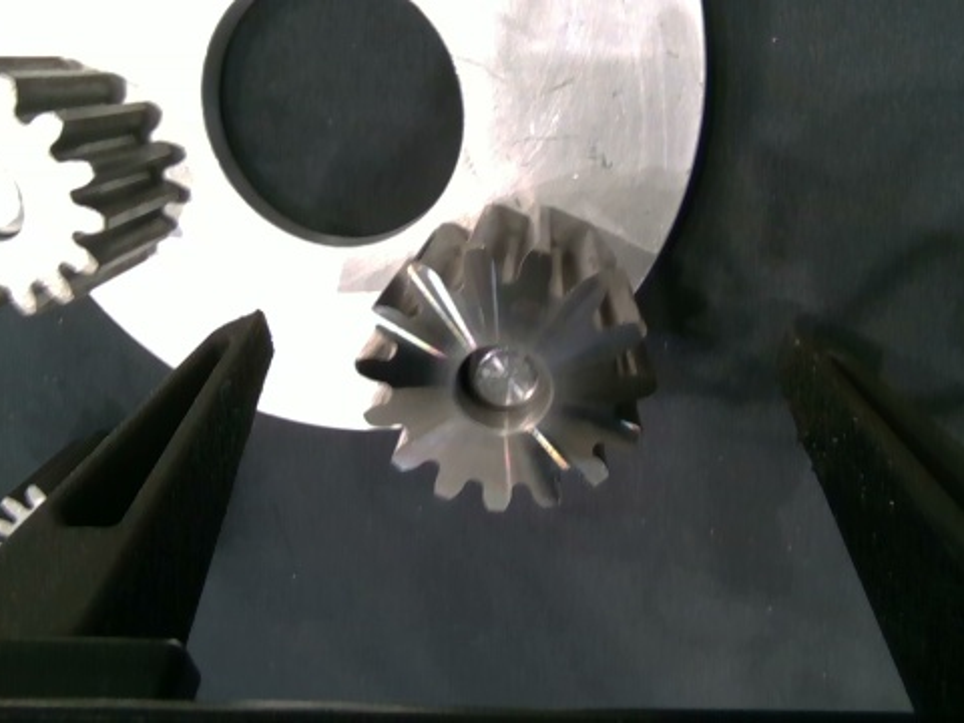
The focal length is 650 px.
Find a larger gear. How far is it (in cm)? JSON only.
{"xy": [503, 354], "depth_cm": 10.3}
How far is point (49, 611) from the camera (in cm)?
6.6
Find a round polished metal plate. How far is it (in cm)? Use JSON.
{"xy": [579, 69], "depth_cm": 11.5}
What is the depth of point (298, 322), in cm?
13.9
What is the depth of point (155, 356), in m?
0.159
